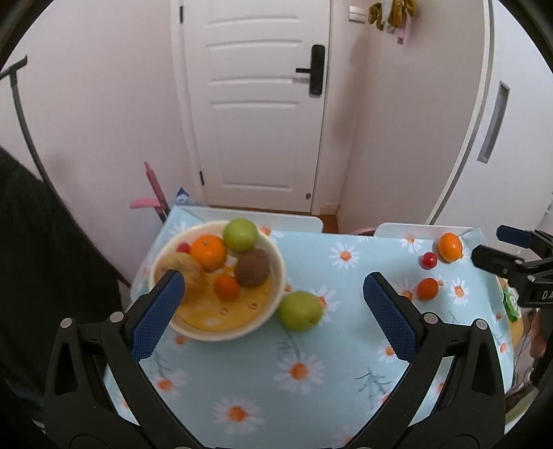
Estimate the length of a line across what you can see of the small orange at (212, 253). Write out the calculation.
Physical span ≈ 5.4 cm
Edges: (197, 238), (223, 264)
Span in the image = √((223 - 197)² + (264 - 238)²) = 37 px
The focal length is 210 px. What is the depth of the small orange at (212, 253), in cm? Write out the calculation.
Depth = focal length · physical span / span in the image = 210 · 5.4 / 37 = 30.6 cm
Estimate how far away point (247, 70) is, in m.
0.898
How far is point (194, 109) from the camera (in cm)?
105.4
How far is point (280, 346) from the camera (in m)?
0.233
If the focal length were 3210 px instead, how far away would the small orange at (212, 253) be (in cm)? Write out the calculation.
Depth = focal length · physical span / span in the image = 3210 · 5.4 / 37 = 468.5 cm
